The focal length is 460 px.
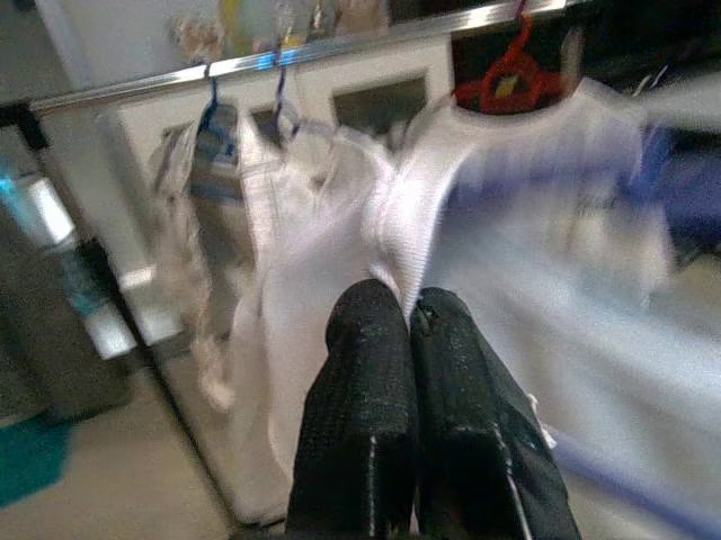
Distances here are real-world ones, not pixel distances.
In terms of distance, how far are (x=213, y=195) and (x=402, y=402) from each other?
0.556 m

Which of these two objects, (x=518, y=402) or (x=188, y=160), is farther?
(x=188, y=160)

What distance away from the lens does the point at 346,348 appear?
0.072 metres

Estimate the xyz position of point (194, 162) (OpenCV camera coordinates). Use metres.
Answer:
(-0.208, -0.135, 0.566)

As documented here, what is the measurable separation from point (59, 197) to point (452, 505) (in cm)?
61.5

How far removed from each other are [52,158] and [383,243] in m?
0.576

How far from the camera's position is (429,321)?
0.261ft

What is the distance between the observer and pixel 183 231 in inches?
23.24

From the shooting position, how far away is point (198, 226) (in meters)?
0.588

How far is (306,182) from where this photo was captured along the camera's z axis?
52.0cm

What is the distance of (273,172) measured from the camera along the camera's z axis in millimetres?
508

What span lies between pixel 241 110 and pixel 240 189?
0.296 feet

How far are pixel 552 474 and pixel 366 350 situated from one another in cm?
3.0

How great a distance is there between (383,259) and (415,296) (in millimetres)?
10

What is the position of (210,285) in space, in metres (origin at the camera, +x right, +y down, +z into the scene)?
(-0.199, 0.017, 0.598)

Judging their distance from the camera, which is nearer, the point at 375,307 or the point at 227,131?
the point at 375,307

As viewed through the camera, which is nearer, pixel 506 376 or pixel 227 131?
pixel 506 376

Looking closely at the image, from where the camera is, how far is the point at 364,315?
0.078 m

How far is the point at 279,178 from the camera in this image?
1.668 feet

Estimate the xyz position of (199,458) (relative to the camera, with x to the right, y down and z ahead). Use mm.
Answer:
(-242, 276, 683)

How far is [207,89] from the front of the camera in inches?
21.27
